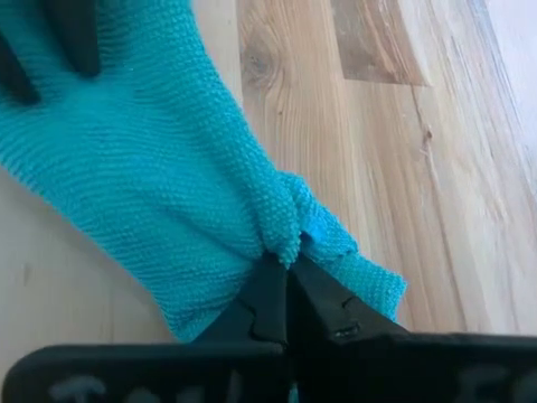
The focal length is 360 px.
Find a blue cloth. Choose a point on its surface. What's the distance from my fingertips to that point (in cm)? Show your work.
Where the fingertips would meet: at (277, 265), depth ≈ 10.9 cm
Blue cloth: at (134, 150), depth ≈ 10.0 cm
Forward = object depth − fingertip depth = 10.0 − 10.9 = -0.9 cm
Right of the fingertips ≈ -4.0 cm
Down from the fingertips ≈ -3.3 cm
Straight-line distance = √(forward² + right² + down²) = √((-0.9)² + (-4.0)² + (-3.3)²) = 5.3 cm
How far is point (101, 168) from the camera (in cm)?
9.7
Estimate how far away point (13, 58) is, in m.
0.081
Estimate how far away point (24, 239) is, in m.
0.104
